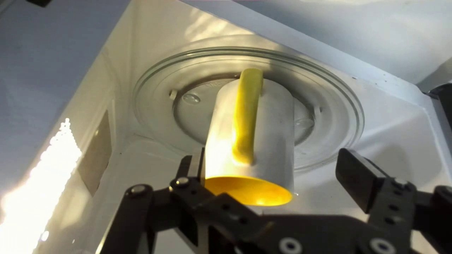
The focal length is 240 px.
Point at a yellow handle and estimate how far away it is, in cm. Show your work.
Location: (251, 76)
Opposite edges: (240, 162), (252, 68)
Apparent span = sqrt((252 - 240)^2 + (162 - 68)^2) = 95 px
True span: about 7.3 cm
Depth = focal length * true span / apparent span = 240 * 7.3 / 95 = 18.4 cm
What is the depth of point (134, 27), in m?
0.19
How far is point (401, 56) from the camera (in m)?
0.24
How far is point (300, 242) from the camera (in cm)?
7.1
